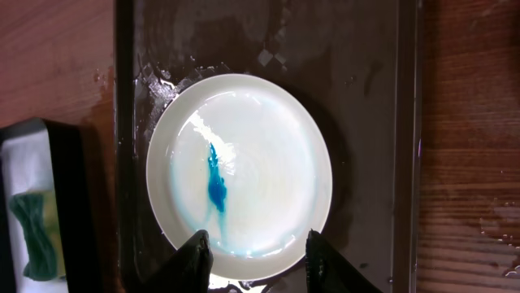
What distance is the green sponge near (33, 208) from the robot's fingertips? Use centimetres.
38.8 centimeters
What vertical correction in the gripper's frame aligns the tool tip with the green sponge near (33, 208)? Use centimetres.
down 14.7 centimeters
